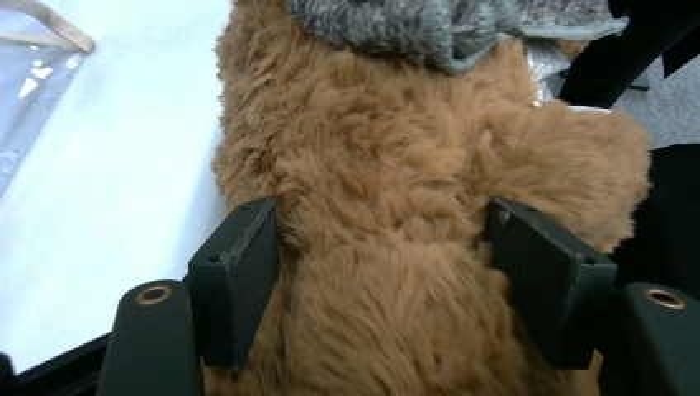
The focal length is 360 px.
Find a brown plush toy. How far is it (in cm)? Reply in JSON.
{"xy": [382, 144], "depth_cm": 10.8}
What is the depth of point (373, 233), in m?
0.10
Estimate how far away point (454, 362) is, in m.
0.08
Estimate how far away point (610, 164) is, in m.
0.11
